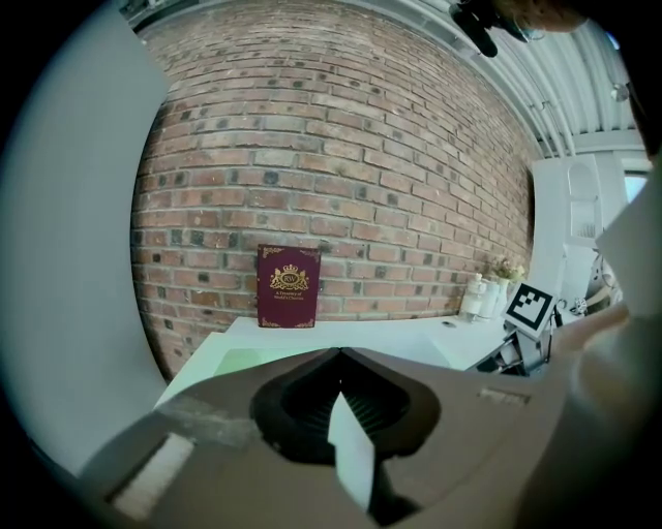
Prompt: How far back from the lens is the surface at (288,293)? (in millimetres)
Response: The depth is 385mm.

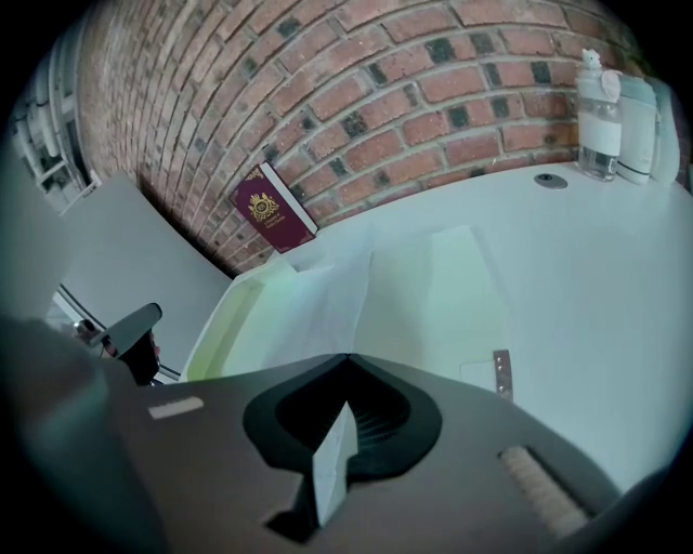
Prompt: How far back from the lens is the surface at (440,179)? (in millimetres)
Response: The depth is 271mm.

